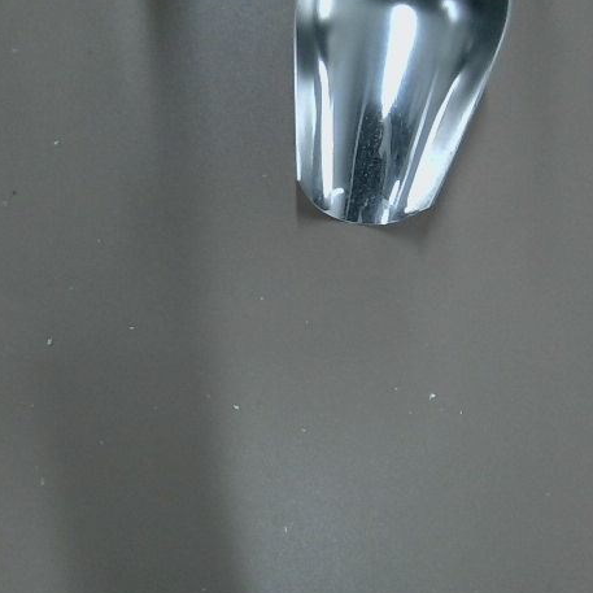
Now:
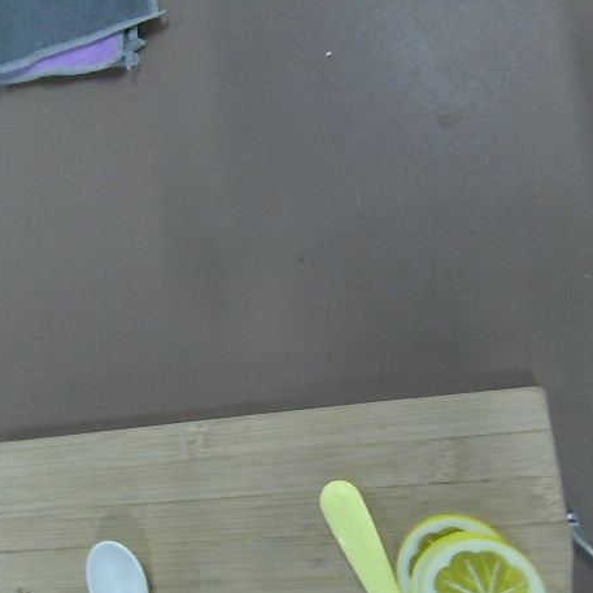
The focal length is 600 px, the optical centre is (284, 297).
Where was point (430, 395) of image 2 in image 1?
out of view
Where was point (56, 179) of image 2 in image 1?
out of view
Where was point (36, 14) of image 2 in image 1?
out of view
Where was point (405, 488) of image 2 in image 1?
out of view
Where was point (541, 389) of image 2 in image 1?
out of view
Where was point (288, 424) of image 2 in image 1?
out of view
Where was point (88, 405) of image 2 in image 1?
out of view
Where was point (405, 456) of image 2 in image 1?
out of view
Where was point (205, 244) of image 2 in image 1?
out of view
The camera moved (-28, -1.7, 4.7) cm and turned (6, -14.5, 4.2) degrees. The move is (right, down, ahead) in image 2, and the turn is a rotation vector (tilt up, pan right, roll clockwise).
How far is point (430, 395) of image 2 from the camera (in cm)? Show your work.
Match in image 1: out of view, so can't triangulate
Estimated depth ≈ 32.5 cm
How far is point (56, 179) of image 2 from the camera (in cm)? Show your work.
Match in image 1: out of view, so can't triangulate
Estimated depth ≈ 39.3 cm
